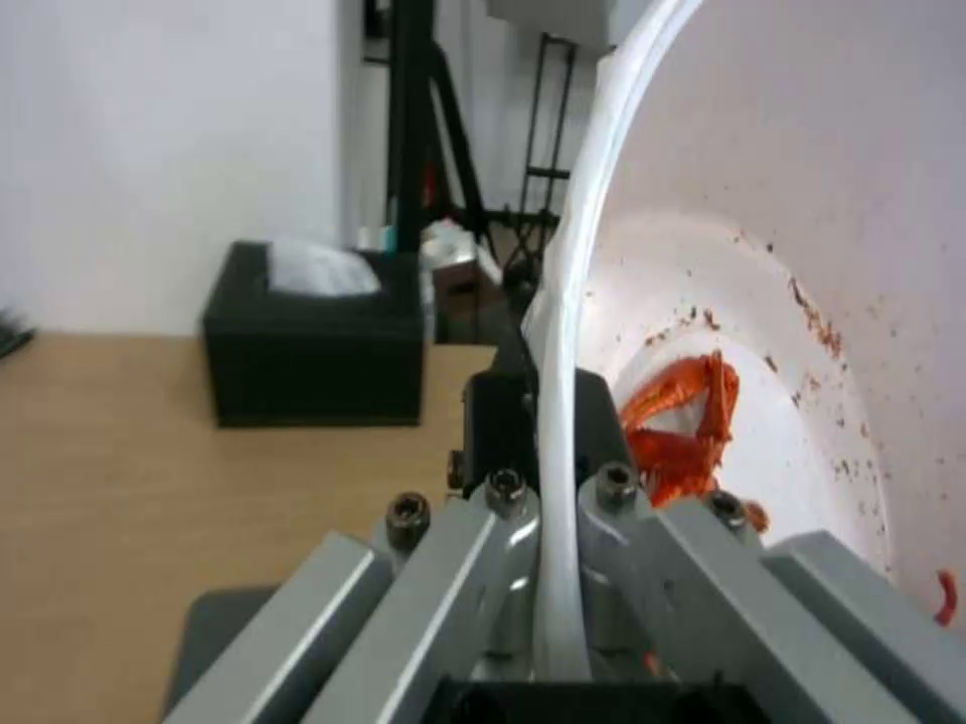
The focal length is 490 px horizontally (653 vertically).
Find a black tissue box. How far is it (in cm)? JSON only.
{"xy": [313, 343], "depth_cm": 44.7}
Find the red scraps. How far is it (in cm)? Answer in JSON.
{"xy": [681, 456], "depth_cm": 20.1}
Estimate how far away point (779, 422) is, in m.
0.214
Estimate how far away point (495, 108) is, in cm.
270.4
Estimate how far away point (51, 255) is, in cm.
49.2
